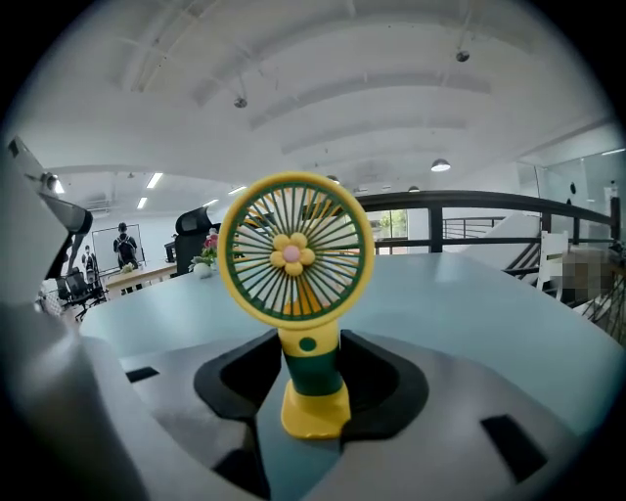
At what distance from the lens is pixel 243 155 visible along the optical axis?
2.997 m

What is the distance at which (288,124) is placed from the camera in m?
2.767

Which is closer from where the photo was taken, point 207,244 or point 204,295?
point 204,295

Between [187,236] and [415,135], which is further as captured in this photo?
[415,135]

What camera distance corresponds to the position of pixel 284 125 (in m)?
2.777

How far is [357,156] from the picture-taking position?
4118 millimetres

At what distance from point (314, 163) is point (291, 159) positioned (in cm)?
78.3

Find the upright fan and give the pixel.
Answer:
(295, 257)

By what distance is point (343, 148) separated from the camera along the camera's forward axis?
148.70 inches

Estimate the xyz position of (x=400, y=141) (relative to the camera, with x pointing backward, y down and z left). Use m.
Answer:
(-3.266, -3.241, -2.497)

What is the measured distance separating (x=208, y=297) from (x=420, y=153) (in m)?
5.948

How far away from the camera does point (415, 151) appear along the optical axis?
353.7 cm

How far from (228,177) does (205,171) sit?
21.67 inches

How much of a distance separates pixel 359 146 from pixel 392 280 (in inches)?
188.63

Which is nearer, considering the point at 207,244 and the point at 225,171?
the point at 207,244

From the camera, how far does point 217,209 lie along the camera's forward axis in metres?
5.861

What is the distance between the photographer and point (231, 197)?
5181 millimetres

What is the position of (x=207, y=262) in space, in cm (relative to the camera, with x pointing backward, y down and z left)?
(-51.6, 3.5, 42.4)
